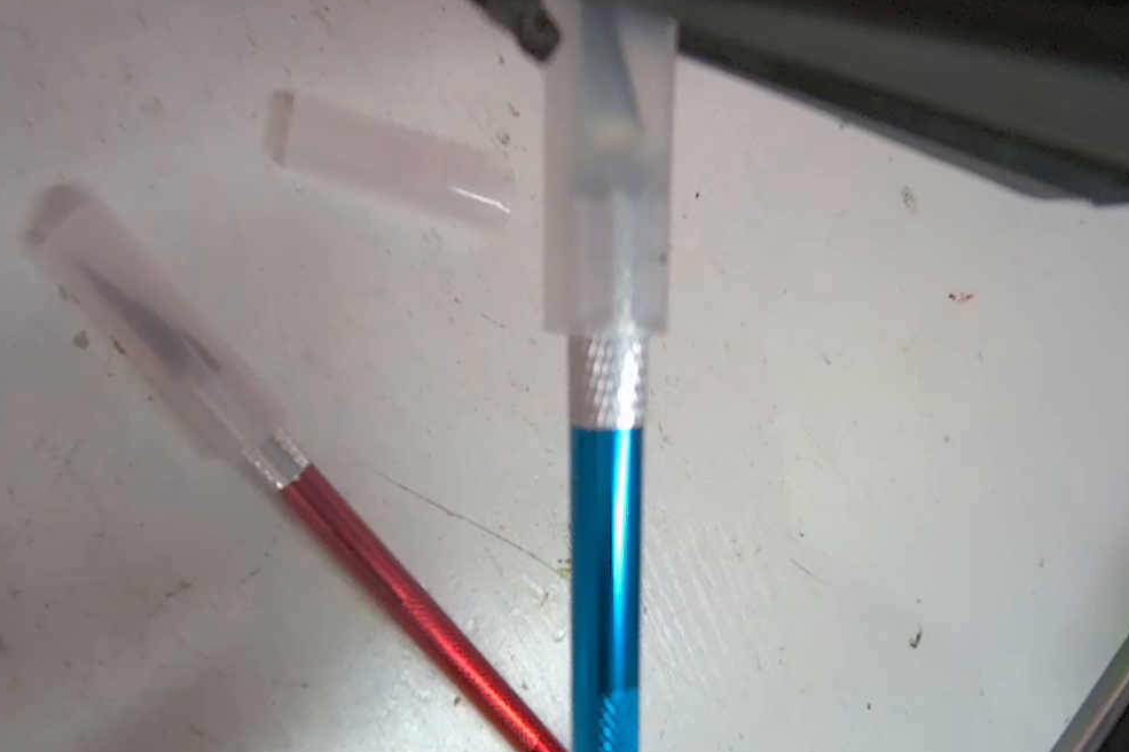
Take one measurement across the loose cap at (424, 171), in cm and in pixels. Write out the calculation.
Physical span ≈ 4.7 cm
Opposite edges: (267, 120), (513, 201)
Span in pixels = √((513 − 267)² + (201 − 120)²) = 259 px
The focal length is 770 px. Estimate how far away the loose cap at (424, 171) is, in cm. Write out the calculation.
Depth = focal length × physical span / span in pixels = 770 × 4.7 / 259 = 14.0 cm
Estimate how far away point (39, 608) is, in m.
0.116
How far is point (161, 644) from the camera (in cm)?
12.4
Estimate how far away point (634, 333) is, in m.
0.080
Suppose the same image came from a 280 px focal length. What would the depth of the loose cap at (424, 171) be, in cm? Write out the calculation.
Depth = focal length × physical span / span in pixels = 280 × 4.7 / 259 = 5.1 cm
